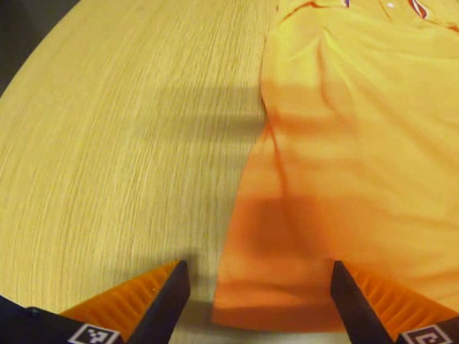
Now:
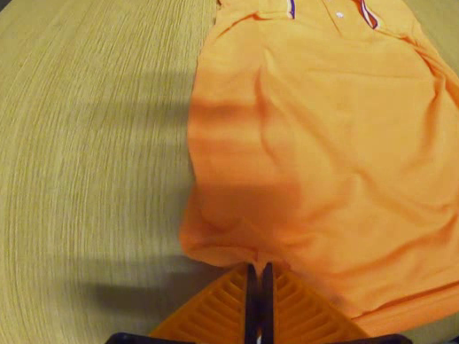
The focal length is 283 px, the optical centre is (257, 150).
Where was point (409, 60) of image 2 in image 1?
[457, 45]
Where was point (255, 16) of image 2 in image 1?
[313, 4]
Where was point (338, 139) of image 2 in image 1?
[389, 104]
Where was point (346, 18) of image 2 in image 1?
[397, 8]
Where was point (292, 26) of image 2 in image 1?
[347, 12]
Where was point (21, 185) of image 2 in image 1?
[95, 134]
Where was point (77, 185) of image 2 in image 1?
[149, 133]
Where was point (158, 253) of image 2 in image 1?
[216, 190]
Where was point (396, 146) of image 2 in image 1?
[445, 115]
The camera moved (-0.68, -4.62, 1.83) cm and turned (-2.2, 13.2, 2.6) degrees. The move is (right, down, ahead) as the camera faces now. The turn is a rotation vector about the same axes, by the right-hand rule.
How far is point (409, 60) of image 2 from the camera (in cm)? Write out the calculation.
In image 1: (457, 45)
Lens distortion: too large to triangulate
Depth ≈ 28.7 cm
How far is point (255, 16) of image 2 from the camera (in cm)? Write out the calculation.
In image 1: (313, 4)
Lens distortion: too large to triangulate
Depth ≈ 27.9 cm
